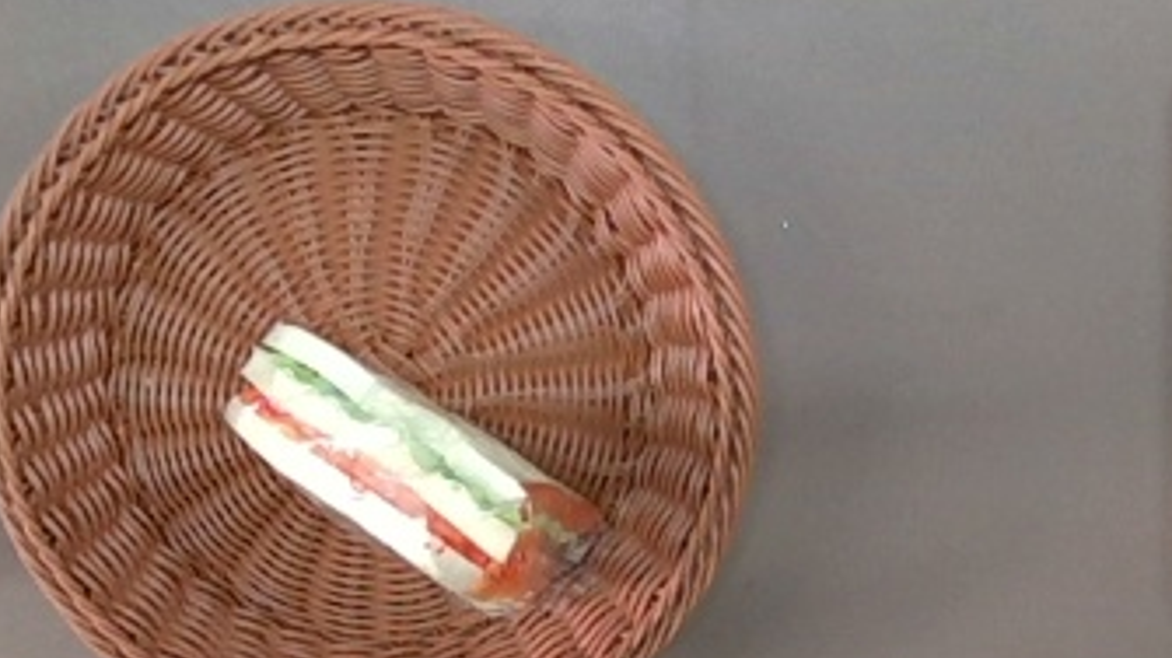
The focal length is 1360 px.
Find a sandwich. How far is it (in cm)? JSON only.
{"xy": [460, 505], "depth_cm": 46.5}
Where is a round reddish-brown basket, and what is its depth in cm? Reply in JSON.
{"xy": [390, 180], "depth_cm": 53.5}
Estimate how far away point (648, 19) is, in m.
0.534
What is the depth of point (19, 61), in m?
0.534
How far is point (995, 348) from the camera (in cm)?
56.8
